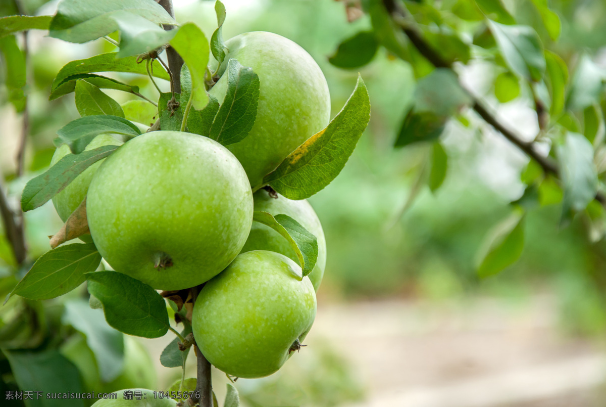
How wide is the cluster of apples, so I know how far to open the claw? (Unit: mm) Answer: 121 mm
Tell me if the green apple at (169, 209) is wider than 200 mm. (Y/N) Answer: N
